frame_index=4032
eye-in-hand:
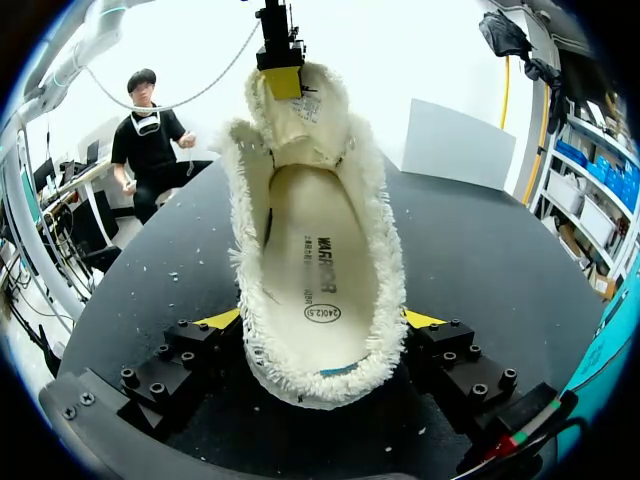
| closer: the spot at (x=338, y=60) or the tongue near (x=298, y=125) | The tongue near (x=298, y=125) |
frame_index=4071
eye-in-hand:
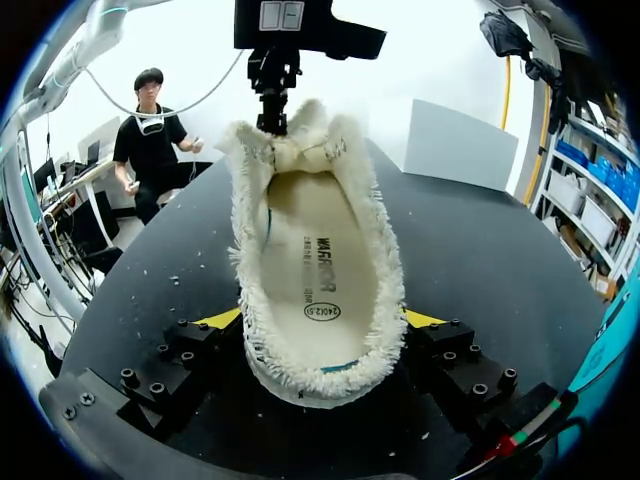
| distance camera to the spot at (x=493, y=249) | 7 inches |
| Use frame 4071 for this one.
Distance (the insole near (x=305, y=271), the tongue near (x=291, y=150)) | 4 inches |
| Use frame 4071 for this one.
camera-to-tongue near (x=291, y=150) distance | 7 inches |
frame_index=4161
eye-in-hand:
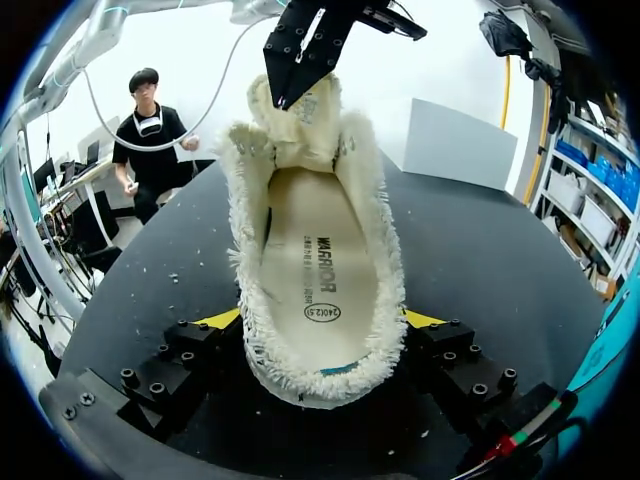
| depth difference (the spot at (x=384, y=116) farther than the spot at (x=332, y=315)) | 14 inches |
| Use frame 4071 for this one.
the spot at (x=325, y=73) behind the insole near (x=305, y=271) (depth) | 39 inches |
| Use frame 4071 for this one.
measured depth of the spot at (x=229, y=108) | 47 inches |
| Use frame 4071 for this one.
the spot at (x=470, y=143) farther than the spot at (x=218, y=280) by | 7 inches |
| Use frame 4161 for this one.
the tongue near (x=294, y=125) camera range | 6 inches |
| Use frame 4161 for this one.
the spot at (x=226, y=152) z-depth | 4 inches |
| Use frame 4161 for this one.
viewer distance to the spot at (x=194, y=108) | 44 inches |
